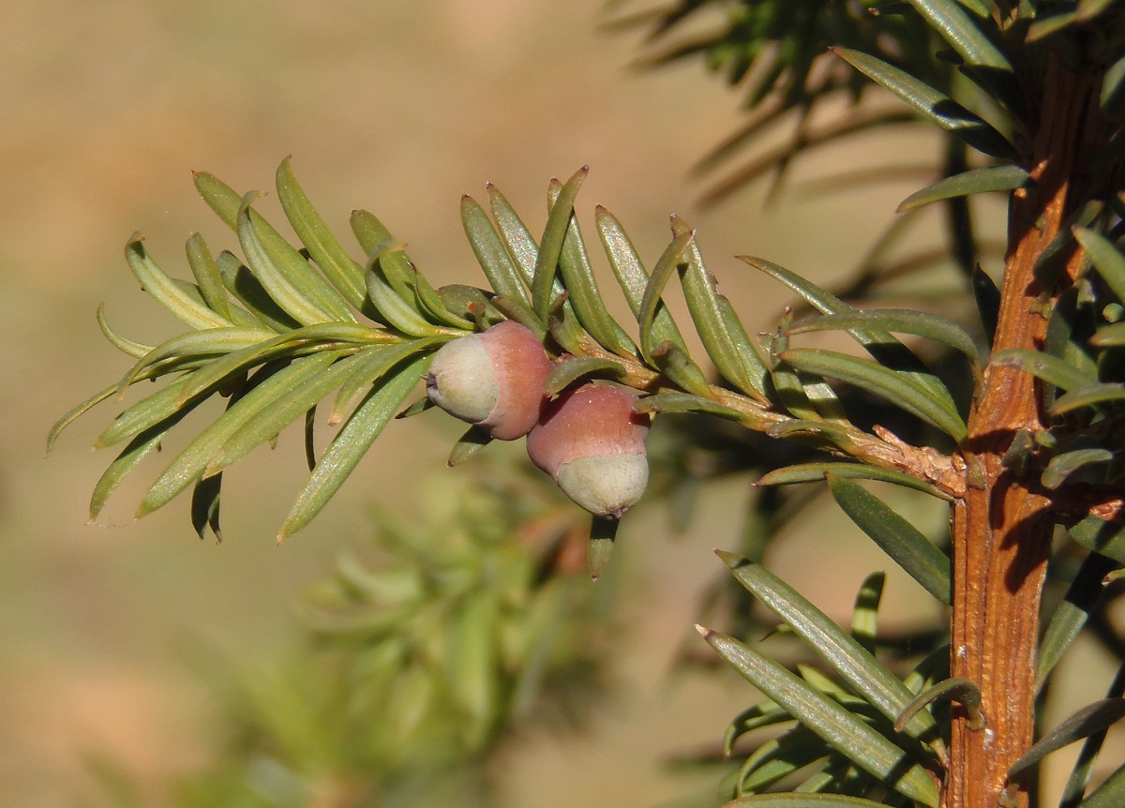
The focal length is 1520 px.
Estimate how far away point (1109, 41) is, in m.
0.12
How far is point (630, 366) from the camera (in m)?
0.14
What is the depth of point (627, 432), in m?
0.14
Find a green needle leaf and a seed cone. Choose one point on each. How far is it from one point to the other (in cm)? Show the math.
Green needle leaf: pixel (287, 348), depth: about 13.9 cm
Seed cone: pixel (594, 448), depth: about 13.5 cm
Gap in the image plane: about 3.0 cm
Depth gap = 13.9 - 13.5 = 0.4 cm
Straight-line distance = sqrt(gap in the image plane^2 + depth gap^2) = sqrt(3.0^2 + 0.4^2) = 3.0 cm
